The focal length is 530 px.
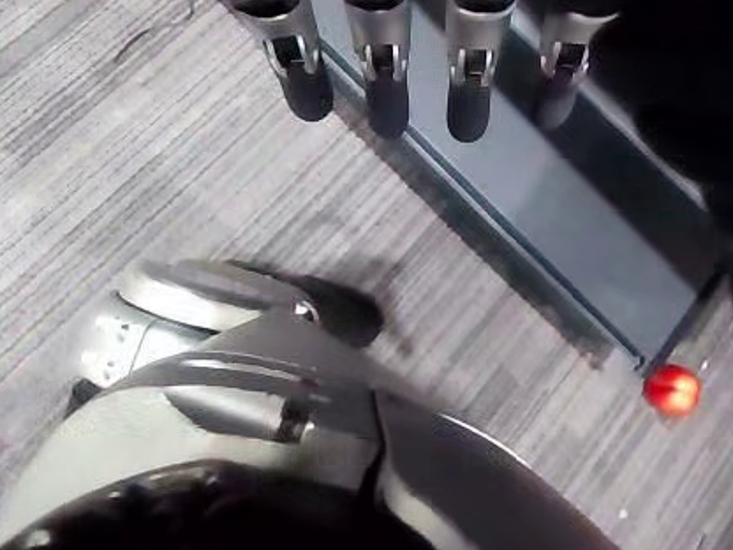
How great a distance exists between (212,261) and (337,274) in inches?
4.98

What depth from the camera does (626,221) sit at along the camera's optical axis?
1.583ft

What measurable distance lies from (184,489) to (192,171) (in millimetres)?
477

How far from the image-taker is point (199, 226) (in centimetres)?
58.0

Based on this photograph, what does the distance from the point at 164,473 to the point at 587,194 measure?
0.437 metres

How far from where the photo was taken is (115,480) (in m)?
0.164

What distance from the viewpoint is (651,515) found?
1.998ft

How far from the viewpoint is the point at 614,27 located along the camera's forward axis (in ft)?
0.212

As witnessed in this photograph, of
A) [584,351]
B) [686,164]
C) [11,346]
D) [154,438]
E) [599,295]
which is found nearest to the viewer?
[686,164]

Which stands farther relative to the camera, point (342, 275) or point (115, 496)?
point (342, 275)

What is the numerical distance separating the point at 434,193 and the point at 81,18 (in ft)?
1.298

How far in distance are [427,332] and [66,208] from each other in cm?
38.1

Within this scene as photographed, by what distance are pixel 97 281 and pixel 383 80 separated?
50.0 centimetres

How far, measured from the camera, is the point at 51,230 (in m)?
0.570

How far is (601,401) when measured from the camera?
0.612m

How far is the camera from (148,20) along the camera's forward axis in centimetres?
58.2

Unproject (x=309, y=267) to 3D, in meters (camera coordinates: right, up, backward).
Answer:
(-0.059, 0.009, -0.588)

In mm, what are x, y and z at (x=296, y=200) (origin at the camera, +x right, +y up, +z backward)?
(-72, 81, -589)

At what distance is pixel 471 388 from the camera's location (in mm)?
599

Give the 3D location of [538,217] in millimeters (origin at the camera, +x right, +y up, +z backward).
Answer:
(160, 53, -476)

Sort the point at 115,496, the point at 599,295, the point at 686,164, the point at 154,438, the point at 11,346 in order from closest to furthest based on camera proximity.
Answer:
the point at 686,164 < the point at 115,496 < the point at 154,438 < the point at 599,295 < the point at 11,346

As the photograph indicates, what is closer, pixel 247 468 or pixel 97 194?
pixel 247 468

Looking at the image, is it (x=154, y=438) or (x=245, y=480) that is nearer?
(x=245, y=480)
